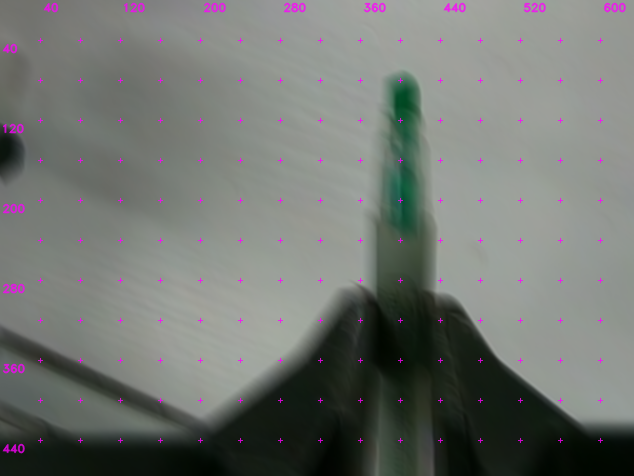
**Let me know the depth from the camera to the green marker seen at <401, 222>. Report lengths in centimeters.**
Close to 13.0cm.

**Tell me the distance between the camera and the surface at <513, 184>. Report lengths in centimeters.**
23.9cm, roughly.

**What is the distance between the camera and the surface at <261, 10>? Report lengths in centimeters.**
It's about 25.7cm away.

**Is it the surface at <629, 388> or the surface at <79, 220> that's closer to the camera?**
The surface at <629, 388> is closer to the camera.

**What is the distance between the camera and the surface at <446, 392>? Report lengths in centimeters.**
About 9.5cm from the camera.

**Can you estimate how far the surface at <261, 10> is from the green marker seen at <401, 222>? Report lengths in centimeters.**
Straight line: 15.1cm.

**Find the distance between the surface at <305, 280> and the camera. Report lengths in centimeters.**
Somewhere near 26.0cm.

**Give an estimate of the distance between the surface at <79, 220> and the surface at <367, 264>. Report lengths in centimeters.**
Straight line: 10.5cm.

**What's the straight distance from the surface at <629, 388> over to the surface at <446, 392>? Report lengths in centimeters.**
Looks like 16.4cm.

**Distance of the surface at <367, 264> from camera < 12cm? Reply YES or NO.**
NO

